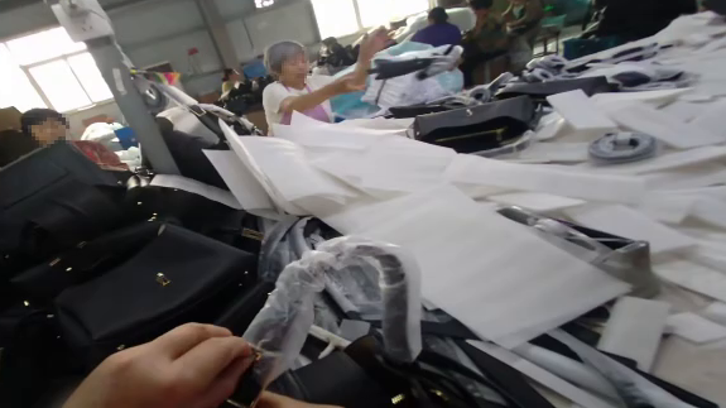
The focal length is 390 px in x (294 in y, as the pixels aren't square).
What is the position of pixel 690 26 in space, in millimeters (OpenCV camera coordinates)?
(1250, -942, 2103)

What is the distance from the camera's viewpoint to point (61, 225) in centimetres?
52.2

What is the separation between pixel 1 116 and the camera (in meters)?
5.289

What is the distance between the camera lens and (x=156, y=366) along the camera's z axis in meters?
0.174

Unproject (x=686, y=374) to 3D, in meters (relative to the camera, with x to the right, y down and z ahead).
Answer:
(0.316, 0.235, 0.511)

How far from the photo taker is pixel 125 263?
0.525 metres

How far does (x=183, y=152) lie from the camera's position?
85.5cm

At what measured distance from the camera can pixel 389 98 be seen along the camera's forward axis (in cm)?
214.3

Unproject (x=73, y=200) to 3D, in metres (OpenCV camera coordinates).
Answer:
(-0.477, -0.009, 0.551)

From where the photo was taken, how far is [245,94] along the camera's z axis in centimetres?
442.7

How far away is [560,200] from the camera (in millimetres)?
759

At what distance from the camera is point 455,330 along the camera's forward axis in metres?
0.548
